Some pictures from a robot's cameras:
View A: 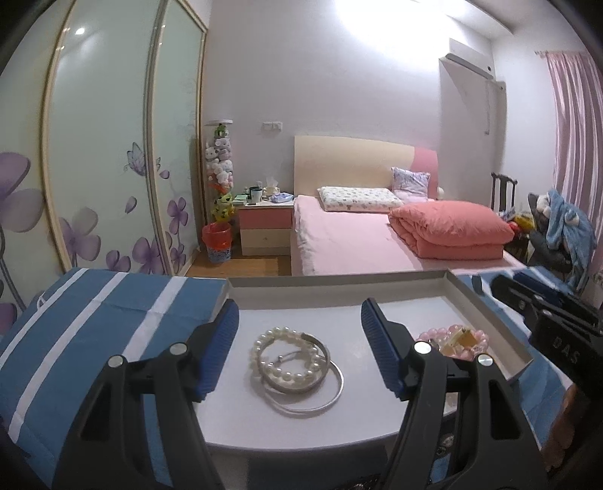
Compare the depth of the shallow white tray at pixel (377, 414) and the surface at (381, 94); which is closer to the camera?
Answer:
the shallow white tray at pixel (377, 414)
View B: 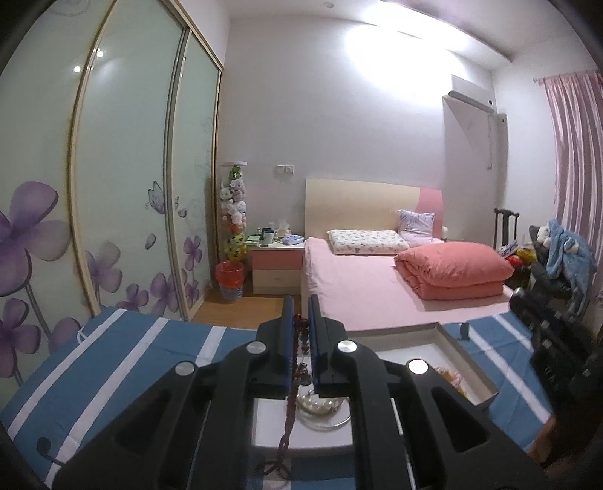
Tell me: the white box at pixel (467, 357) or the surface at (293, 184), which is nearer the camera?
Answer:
the white box at pixel (467, 357)
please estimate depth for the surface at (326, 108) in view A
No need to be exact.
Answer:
about 182 cm
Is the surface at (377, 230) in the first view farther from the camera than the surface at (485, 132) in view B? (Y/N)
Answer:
N
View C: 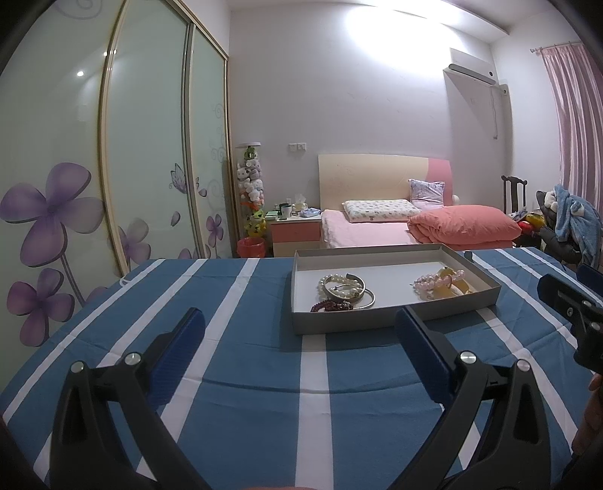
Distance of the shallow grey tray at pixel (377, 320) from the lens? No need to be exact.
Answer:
about 26 cm
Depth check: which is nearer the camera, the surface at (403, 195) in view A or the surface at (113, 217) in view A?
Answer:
the surface at (113, 217) in view A
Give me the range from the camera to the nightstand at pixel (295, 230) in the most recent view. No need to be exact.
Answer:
about 203 cm
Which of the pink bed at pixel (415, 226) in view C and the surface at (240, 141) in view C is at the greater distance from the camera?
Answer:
the surface at (240, 141) in view C
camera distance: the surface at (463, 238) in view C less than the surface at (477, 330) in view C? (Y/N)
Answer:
N
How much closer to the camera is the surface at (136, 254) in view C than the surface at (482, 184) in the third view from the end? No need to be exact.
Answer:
124 cm
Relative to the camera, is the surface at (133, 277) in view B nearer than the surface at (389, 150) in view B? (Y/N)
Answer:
Y
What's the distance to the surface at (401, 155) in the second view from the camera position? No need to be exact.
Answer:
about 206 cm
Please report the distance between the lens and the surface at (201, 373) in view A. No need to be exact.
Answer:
about 7 cm
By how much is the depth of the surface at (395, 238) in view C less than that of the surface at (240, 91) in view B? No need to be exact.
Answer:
42 cm
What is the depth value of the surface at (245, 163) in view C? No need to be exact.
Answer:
about 200 cm
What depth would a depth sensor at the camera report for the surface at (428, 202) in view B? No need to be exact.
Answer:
about 210 cm
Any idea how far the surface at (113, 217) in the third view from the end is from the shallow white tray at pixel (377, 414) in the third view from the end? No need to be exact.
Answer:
about 123 cm
